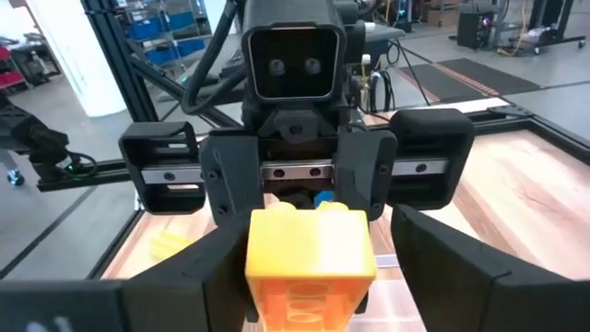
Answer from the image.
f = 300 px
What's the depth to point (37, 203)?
The depth is 2281 millimeters.

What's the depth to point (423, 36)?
The depth is 5742 millimeters.

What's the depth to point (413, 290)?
The depth is 89 millimeters.

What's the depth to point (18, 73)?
The depth is 4473 millimeters.

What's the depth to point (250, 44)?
The depth is 137 millimeters.

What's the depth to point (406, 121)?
The depth is 161 millimeters.

